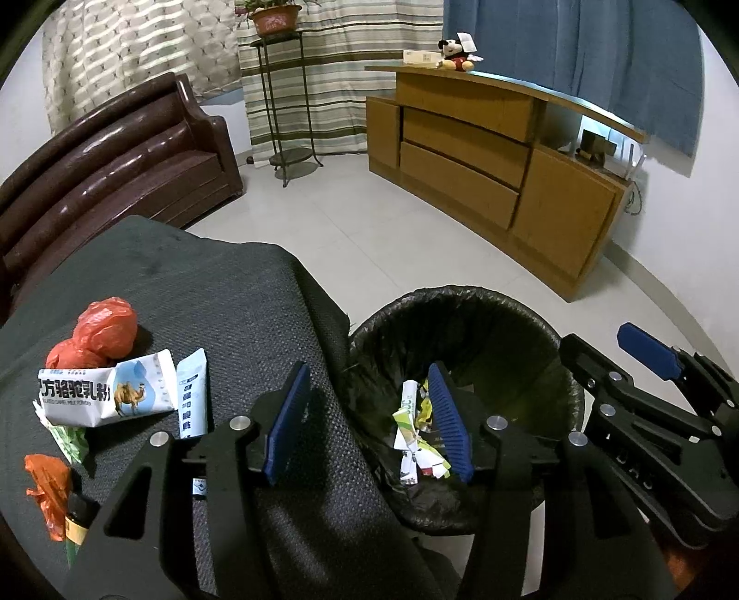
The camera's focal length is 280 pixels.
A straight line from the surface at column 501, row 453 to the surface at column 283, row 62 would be 2.043m long.
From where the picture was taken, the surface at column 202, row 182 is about 1.297m away.
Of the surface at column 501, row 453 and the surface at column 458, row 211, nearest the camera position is the surface at column 501, row 453.
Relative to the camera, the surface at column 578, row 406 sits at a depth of 0.196m.
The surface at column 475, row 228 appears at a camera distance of 1.175m.
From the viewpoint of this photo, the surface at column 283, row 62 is 1.276m away.
